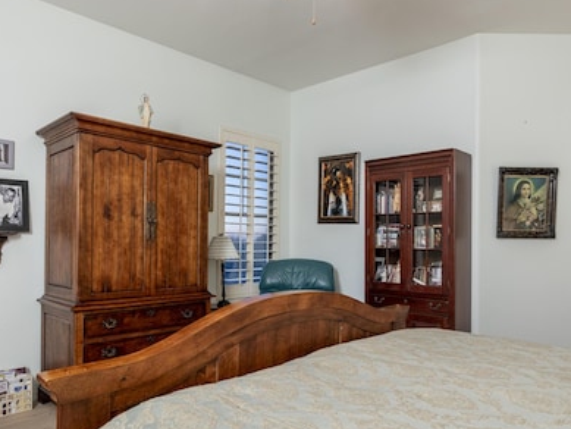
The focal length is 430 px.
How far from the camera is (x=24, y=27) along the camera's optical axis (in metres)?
3.18

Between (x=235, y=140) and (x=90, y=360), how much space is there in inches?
103

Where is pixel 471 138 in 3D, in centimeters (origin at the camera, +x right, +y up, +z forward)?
(160, 64, 369)

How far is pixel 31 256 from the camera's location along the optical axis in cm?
313

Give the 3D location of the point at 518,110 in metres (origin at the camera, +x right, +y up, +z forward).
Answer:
(1.99, 0.88, 3.67)

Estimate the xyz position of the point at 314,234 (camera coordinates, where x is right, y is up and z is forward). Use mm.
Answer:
(336, -232, 4858)

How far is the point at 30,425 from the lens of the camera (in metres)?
2.73

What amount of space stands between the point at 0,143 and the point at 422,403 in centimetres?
315

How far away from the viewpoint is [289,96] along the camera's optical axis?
5.19 metres

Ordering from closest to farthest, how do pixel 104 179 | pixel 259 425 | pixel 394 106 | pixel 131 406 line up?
pixel 259 425
pixel 131 406
pixel 104 179
pixel 394 106

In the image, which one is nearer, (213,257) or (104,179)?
(104,179)

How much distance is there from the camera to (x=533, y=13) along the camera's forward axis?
10.9 ft

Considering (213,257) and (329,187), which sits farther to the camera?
(329,187)

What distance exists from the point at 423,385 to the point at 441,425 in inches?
11.6

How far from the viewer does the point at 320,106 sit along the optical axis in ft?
16.0

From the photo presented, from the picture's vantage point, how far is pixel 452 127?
12.5 ft

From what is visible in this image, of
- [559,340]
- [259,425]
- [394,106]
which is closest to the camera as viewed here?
[259,425]

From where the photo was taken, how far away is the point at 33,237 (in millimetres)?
3140

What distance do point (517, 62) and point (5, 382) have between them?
15.2 feet

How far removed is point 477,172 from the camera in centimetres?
366

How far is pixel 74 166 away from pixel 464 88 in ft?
10.4

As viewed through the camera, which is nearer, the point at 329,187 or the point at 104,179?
the point at 104,179

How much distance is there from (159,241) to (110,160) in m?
0.65
